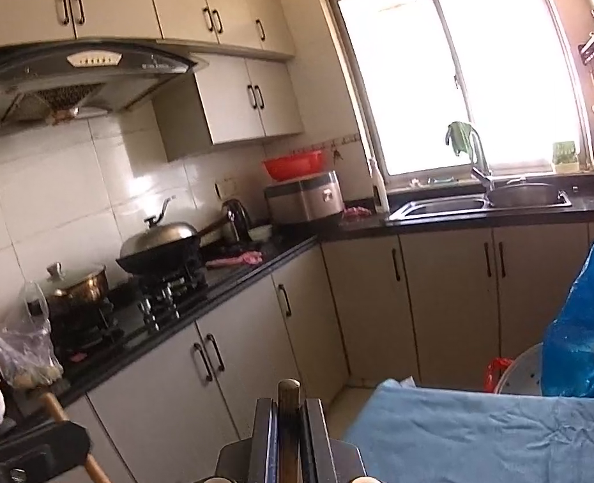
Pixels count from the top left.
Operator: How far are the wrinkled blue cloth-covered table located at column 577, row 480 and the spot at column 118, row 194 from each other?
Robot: Approximately 165.4cm.
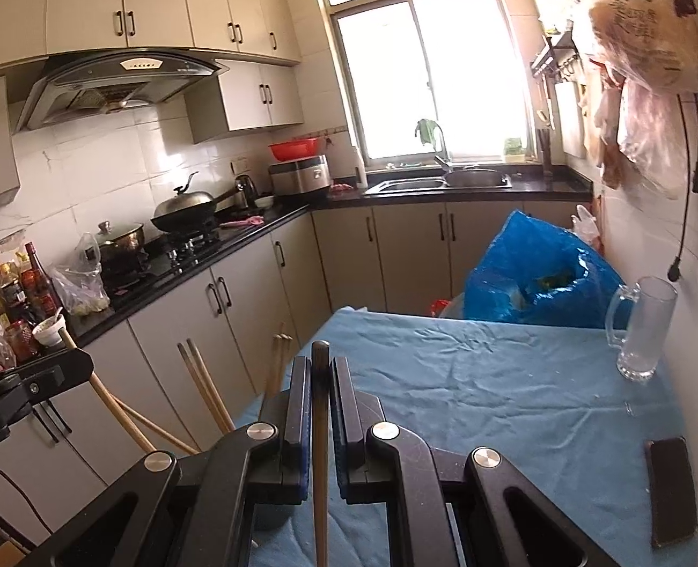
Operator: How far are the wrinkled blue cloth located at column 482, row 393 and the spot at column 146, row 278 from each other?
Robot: Approximately 110.1cm.
